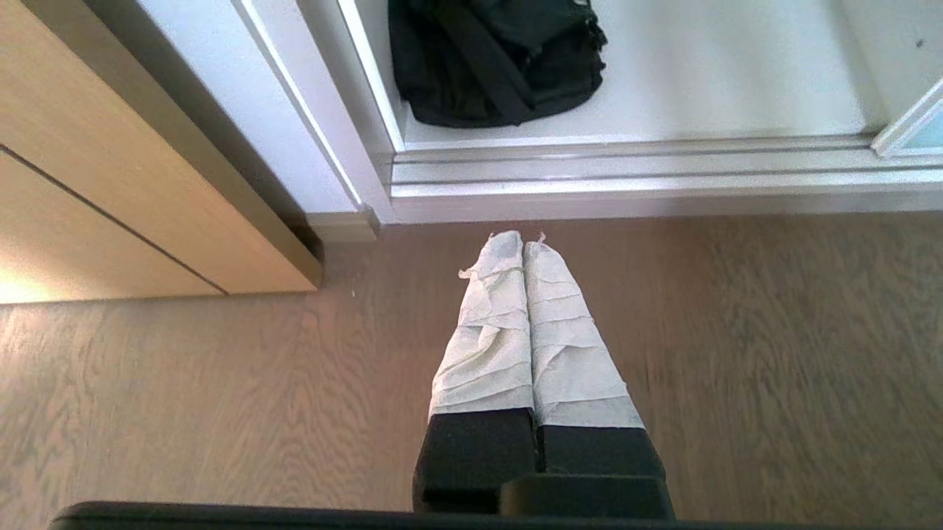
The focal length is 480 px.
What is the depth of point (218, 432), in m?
0.710
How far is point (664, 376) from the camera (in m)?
0.693
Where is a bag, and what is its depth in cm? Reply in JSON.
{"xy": [494, 59], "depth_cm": 69.8}
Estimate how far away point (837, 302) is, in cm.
71.8
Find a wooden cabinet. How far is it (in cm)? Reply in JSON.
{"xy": [111, 205], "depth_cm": 52.5}
